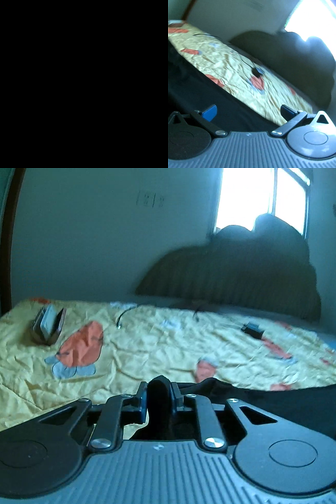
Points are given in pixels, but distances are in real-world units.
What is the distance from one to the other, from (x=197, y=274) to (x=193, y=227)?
11.45 inches

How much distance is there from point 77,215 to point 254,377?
3.366 ft

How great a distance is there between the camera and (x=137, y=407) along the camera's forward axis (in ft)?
0.307

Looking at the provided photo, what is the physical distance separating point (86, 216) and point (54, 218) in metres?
0.173

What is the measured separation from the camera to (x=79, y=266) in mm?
883

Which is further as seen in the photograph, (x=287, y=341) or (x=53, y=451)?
(x=287, y=341)

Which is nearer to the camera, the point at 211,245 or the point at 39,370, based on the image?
the point at 39,370

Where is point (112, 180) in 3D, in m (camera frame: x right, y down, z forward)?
(-0.277, -0.821, 0.742)

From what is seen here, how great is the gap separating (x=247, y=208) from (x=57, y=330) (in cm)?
141.1

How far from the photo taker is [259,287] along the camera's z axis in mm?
1266

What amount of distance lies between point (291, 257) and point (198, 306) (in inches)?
39.43

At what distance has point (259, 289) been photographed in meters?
1.272

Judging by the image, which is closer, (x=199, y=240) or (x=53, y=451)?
(x=53, y=451)

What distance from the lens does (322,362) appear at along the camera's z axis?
1.843 feet

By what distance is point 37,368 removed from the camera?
267mm

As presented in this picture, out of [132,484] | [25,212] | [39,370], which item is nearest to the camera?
[132,484]

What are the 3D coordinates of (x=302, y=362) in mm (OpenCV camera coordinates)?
(447, 84, 522)

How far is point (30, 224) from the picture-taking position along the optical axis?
2.246ft

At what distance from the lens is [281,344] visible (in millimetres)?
630

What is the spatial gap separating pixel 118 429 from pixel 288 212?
75.18 inches

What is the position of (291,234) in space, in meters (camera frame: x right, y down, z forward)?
(1.032, -0.841, 1.202)

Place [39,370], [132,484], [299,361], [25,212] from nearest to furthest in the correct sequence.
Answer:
[132,484] < [39,370] < [299,361] < [25,212]

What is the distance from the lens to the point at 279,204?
1.123 meters
